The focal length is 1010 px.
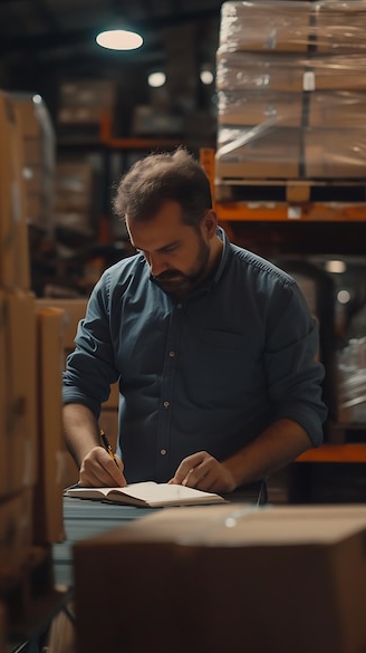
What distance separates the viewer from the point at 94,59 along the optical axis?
1321 cm

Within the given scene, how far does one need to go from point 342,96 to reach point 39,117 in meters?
3.60

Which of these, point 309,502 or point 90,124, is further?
point 90,124

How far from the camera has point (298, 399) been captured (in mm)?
3536

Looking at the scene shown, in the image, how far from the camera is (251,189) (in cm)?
450

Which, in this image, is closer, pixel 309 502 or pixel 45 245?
pixel 309 502

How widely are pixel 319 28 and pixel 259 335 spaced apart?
5.24ft

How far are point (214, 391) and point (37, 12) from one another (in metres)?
9.40

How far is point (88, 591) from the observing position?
5.33ft

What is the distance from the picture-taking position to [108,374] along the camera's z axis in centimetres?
381

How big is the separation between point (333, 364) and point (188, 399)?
1304 mm

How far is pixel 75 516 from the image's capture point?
2628 millimetres

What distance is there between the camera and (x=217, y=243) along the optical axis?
12.2ft

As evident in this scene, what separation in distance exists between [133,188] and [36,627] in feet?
6.95

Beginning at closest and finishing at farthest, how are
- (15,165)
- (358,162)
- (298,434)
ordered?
(15,165) < (298,434) < (358,162)

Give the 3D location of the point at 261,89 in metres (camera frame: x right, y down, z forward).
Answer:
(0.34, -1.02, 4.37)

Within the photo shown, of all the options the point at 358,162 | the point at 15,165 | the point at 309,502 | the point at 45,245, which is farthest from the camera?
the point at 45,245

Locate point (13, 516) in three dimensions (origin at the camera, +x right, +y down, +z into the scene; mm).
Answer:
(-281, 315, 1673)

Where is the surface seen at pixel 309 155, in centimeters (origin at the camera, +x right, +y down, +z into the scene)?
(54, -73, 432)

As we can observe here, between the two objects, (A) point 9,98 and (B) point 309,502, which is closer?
(A) point 9,98

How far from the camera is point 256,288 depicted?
3.63 m

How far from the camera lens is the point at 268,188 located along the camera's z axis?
4.46 meters

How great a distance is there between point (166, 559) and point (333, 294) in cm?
328
